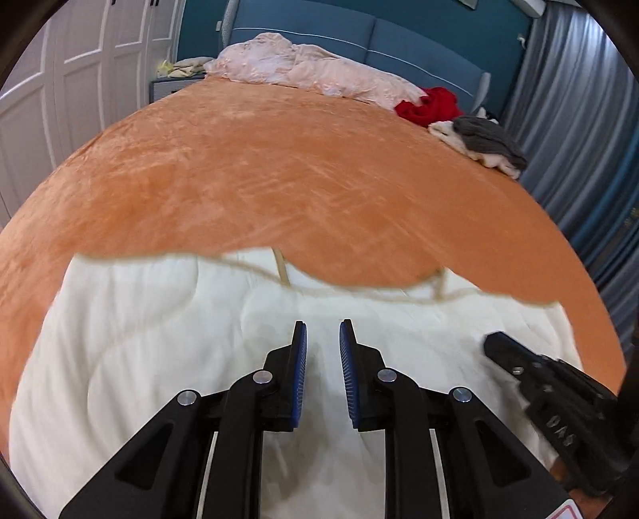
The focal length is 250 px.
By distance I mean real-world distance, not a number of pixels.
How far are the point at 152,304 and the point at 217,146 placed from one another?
331mm

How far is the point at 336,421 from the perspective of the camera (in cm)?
12.8

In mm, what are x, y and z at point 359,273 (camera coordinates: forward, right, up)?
(251, 39, -5)

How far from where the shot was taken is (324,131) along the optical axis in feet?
1.72

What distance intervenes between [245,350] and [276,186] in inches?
9.40

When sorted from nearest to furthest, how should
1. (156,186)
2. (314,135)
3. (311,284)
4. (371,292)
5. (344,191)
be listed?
(311,284) < (371,292) < (156,186) < (344,191) < (314,135)

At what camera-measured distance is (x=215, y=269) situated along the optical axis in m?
0.18

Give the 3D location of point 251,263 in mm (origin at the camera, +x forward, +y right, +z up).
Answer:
(198, -58, 4)

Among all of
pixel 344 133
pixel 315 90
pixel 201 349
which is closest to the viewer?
pixel 201 349

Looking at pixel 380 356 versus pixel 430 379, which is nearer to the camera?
pixel 380 356

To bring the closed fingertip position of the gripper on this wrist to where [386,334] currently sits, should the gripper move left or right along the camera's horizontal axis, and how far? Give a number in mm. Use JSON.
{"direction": "right", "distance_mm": 50}

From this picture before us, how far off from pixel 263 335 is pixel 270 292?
0.04 meters

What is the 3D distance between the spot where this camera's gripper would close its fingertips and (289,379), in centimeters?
5.4

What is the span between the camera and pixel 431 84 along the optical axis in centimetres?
119.6

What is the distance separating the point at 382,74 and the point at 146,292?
1438 millimetres

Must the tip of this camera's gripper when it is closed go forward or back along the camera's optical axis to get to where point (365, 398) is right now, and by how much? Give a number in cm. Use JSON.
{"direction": "back", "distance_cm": 6.0}

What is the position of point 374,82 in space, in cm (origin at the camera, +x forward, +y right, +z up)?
(96.8, 26.7, 94.5)

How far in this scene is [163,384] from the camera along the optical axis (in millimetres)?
113

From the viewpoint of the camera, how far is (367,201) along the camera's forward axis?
0.35 meters

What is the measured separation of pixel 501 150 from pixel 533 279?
802mm

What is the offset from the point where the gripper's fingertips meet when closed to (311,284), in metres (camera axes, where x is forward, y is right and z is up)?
(0.071, -0.008, 0.022)

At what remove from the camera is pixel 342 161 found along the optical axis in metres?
0.42

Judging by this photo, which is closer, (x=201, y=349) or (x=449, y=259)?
(x=201, y=349)

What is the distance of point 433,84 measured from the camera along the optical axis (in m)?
1.20

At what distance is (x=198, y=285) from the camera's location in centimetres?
17.0

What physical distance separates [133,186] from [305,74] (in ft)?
3.43

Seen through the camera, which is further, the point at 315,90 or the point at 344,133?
the point at 315,90
